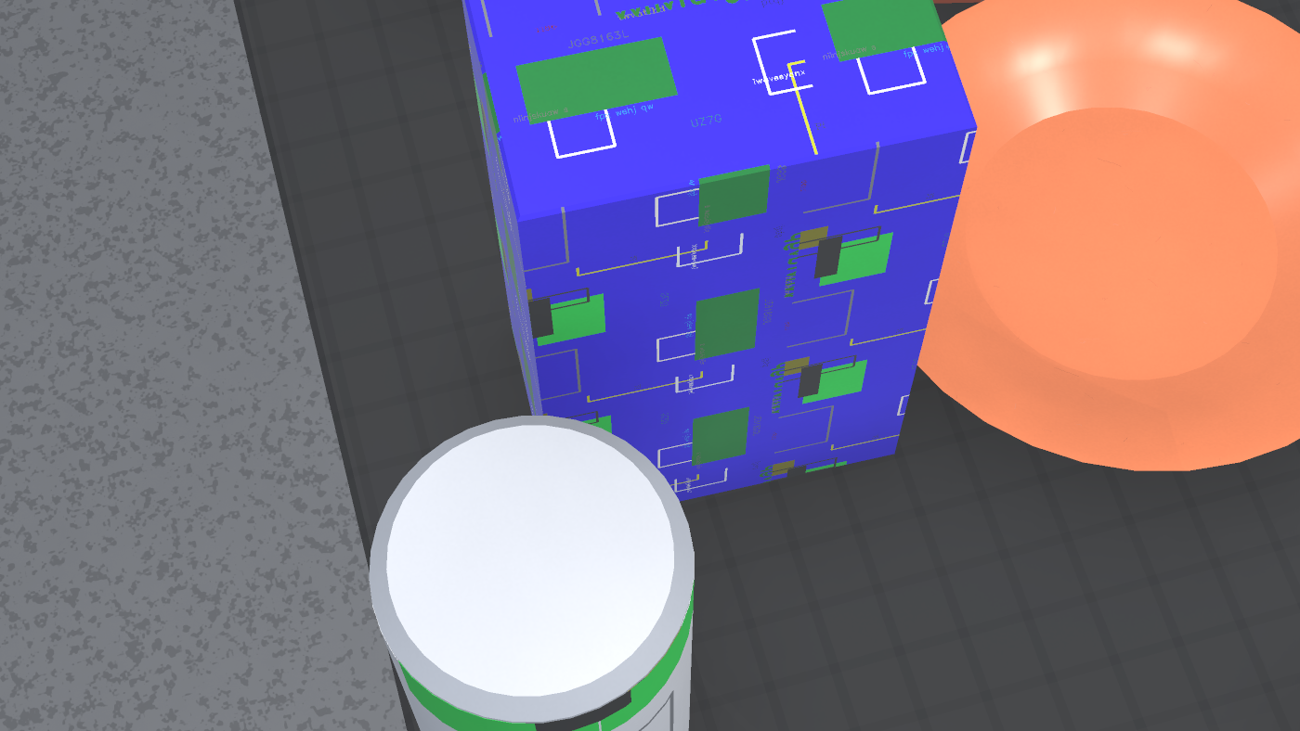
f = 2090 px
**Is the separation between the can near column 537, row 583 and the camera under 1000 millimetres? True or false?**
True

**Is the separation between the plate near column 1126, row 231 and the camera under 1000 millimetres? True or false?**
True

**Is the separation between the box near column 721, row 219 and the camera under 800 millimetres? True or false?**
True

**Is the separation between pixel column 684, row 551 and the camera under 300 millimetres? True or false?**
False

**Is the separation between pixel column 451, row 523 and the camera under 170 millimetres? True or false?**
False

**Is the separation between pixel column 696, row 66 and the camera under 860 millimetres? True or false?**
True

